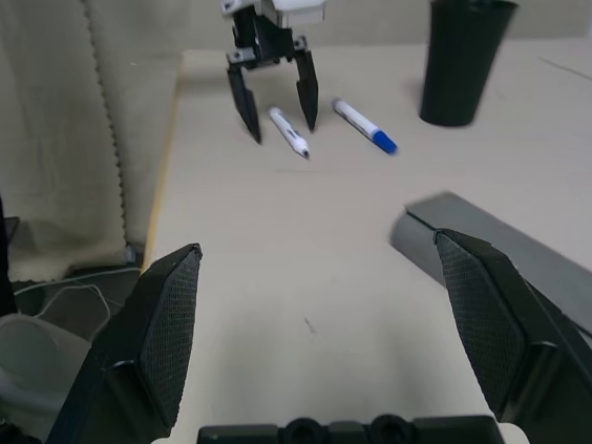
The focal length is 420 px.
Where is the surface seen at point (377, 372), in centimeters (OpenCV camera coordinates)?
(4.2, 7.8, 21.3)

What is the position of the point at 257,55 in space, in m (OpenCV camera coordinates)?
(-0.037, -0.161, 0.400)

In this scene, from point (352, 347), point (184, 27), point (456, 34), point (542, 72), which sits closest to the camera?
point (352, 347)

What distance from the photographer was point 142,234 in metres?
1.31

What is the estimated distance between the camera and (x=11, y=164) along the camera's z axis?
1.06 meters

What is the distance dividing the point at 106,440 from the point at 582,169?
44.7 cm

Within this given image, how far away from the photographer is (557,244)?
29.6 cm

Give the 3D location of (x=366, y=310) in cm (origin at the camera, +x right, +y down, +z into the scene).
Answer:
(4.3, 5.3, 24.8)

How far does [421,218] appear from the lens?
273 mm

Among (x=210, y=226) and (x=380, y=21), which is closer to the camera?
(x=210, y=226)

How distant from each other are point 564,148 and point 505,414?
0.43 meters

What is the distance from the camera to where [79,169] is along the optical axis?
1115 millimetres

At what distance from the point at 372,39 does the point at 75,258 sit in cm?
107.6

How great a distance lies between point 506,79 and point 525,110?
12.0cm

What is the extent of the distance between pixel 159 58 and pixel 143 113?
154 mm

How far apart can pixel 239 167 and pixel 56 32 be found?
815mm

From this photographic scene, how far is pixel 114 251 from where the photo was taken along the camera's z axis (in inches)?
50.76

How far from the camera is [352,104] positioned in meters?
0.52

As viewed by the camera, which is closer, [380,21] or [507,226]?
[507,226]

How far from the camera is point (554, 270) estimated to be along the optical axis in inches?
9.28

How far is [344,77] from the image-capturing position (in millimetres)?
604

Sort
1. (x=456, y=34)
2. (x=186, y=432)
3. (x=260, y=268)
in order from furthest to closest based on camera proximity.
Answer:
1. (x=456, y=34)
2. (x=260, y=268)
3. (x=186, y=432)

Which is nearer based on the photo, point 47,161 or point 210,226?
point 210,226
